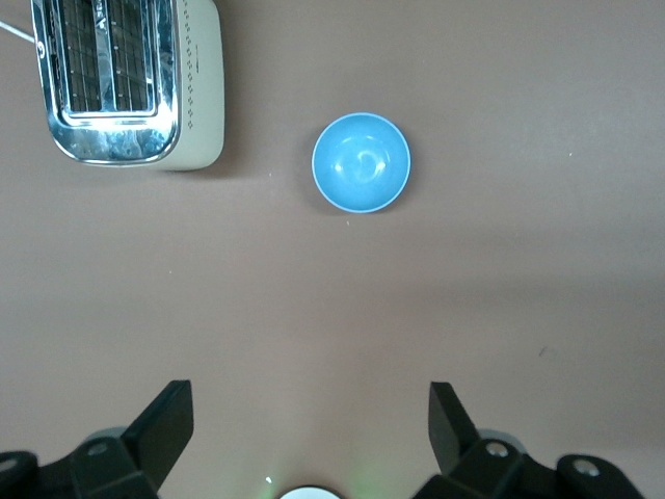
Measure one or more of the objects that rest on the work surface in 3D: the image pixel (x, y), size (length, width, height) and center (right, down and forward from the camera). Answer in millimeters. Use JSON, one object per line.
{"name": "blue bowl", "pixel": [361, 163], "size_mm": [135, 135, 34], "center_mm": [42, -124, 587]}

